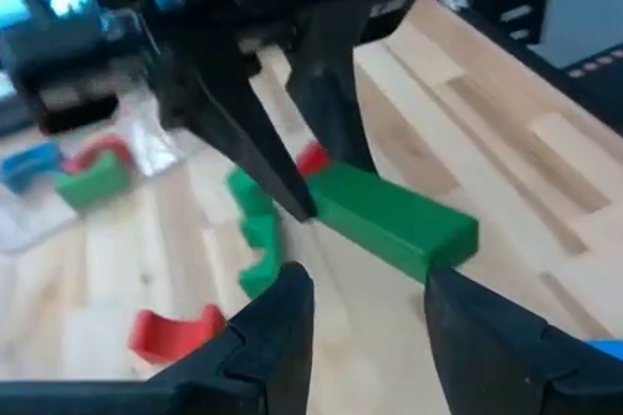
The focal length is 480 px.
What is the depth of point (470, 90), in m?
0.48
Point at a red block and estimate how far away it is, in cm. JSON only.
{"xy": [167, 339], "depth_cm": 34.9}
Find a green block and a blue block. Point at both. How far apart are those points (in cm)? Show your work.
Green block: at (419, 236), depth ≈ 15.6 cm
Blue block: at (33, 162), depth ≈ 51.3 cm
Gap across the image ≈ 35.1 cm
Depth gap = 51.3 - 15.6 = 35.7 cm
Distance = sqrt(gap across the image^2 + depth gap^2) = sqrt(35.1^2 + 35.7^2) = 50.1 cm
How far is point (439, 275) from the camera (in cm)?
9.8
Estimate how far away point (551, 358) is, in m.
0.06
